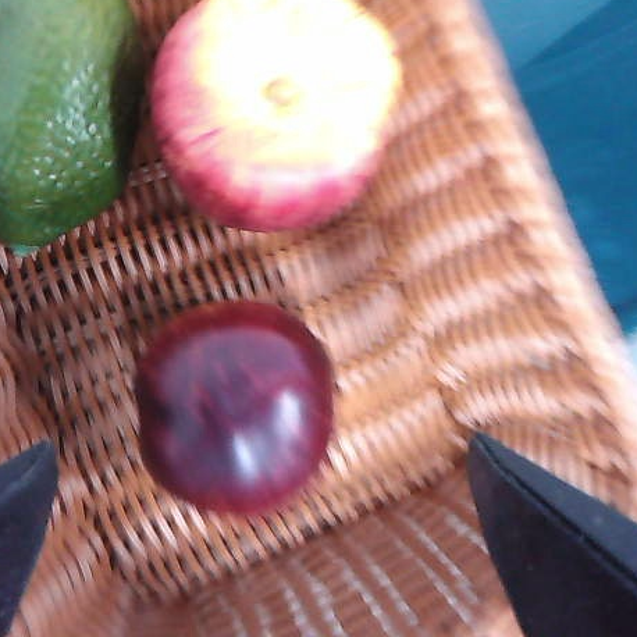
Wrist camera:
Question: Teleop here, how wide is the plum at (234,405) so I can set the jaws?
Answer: 53 millimetres.

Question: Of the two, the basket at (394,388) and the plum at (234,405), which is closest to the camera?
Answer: The plum.

